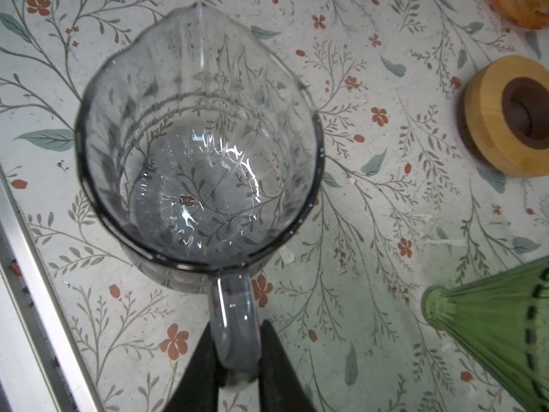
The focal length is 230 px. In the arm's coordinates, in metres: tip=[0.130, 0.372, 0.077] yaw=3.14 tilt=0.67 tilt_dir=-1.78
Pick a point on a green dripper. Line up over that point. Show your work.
Green dripper: pixel (511, 316)
Spot straight below the gripper: (237, 332)
Offset right in the image ≈ 0.129 m
Offset up in the image ≈ 0.001 m
Image right, in the arm's axes = (cos(yaw), sin(yaw)) = (cos(3.14), sin(3.14)) = (-1.000, 0.002)
Image up, in the arm's axes = (-sin(yaw), cos(yaw)) = (-0.002, -1.000)
Move = offset right × image right + offset up × image up = 0.129 × (-1.000, 0.002) + 0.001 × (-0.002, -1.000) = (-0.129, -0.001) m
Target = tip + move = (0.130, 0.372) + (-0.129, -0.001) = (0.001, 0.371) m
Length of the move = √((-0.129)² + (-0.001)²) = 0.129 m
Lined up already (within 0.02 m)? 0.129 ≥ 0.02, so no
